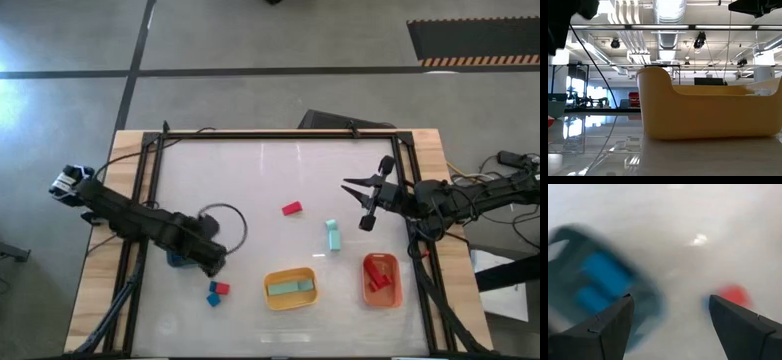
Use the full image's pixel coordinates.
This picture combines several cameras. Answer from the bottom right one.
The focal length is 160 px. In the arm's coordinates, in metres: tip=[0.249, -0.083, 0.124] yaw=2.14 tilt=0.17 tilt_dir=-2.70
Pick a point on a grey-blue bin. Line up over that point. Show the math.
Grey-blue bin: at (558, 257)
Where the gripper would land: (663, 271)
Offset right in the image ≈ -0.133 m
Offset up in the image ≈ 0.022 m
Image right, in the arm's axes = (cos(yaw), sin(yaw)) = (cos(2.14), sin(2.14)) = (-0.539, 0.842)
Image up, in the arm's axes = (-sin(yaw), cos(yaw)) = (-0.842, -0.539)
Move = offset right × image right + offset up × image up = -0.133 × (-0.539, 0.842) + 0.022 × (-0.842, -0.539) = (0.053, -0.124) m
Goal = tip + move = (0.249, -0.083) + (0.053, -0.124) = (0.302, -0.207) m
Distance to move = √(0.053² + (-0.124)²) = 0.135 m
Already lined up (within 0.02 m)? 0.135 ≥ 0.02, so no
